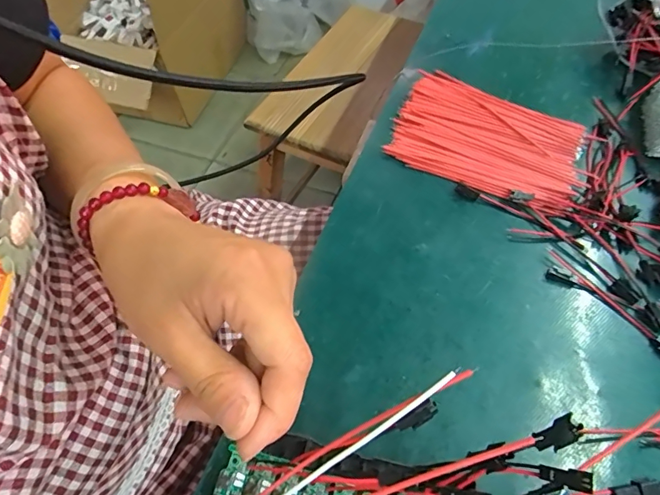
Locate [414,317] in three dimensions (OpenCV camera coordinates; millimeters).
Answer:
(56, 46, 300)

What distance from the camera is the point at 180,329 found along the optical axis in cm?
17.6

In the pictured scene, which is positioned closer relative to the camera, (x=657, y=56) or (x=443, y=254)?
(x=443, y=254)

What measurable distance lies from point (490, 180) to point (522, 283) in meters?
0.09

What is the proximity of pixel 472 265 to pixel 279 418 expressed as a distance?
20.2 centimetres

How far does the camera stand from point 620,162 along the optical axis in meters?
0.35

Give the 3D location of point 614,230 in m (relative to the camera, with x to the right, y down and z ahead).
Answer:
(0.202, -0.012, 0.321)

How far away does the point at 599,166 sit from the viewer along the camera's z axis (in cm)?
36.0

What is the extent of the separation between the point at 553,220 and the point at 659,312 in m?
0.09

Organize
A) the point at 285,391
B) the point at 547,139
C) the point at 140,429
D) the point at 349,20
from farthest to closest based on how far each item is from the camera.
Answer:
1. the point at 349,20
2. the point at 547,139
3. the point at 140,429
4. the point at 285,391

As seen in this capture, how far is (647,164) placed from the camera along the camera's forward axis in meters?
0.35

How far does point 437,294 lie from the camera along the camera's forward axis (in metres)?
0.31

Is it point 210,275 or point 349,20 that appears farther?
point 349,20

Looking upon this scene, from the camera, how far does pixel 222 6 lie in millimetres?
1566

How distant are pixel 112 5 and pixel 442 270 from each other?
1.36 metres

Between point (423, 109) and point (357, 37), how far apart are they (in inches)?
24.49

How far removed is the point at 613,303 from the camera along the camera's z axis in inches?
11.90

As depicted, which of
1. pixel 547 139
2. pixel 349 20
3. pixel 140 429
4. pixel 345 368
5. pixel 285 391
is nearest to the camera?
pixel 285 391

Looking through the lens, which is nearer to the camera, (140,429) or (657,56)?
(140,429)

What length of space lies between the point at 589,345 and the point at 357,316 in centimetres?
15.0

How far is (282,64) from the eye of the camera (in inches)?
59.60

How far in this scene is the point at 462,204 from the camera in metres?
0.35

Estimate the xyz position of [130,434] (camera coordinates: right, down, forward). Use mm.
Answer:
(-139, 130, 314)
